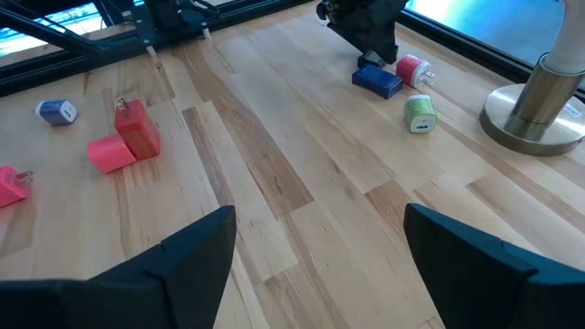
How far is the spot at (414, 311) from where the picture was taken? Use a full sentence. The distance between the lens and the spot at (414, 311) is 8.8 inches.
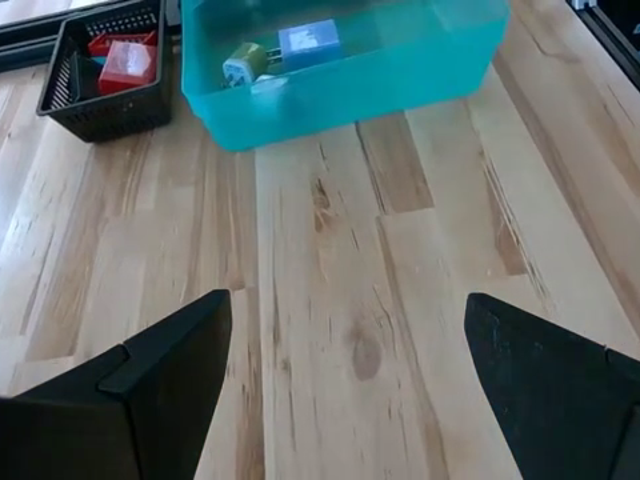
How far is the spot at (343, 440) from where the picture was taken? Use a full sentence. The distance between the lens and the spot at (343, 440) is 9.4 inches.
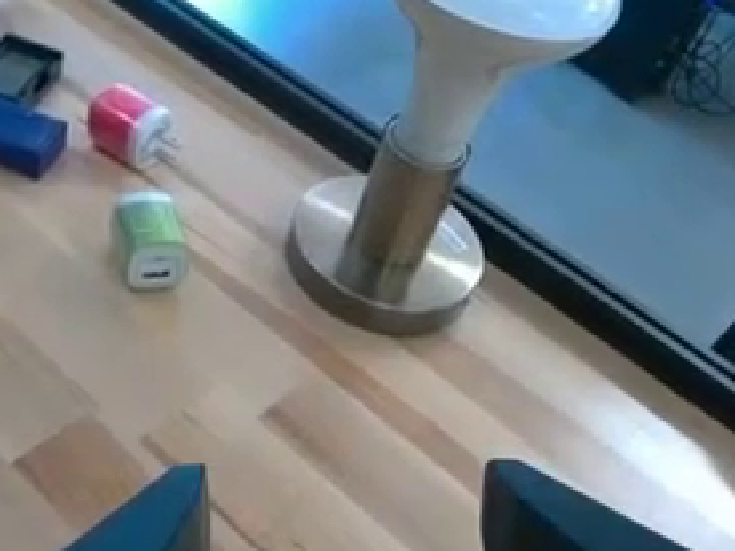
How far is the spot at (214, 493) from where the picture was taken? Use a full sentence. The distance between the lens and the spot at (214, 493) is 12.6 inches.
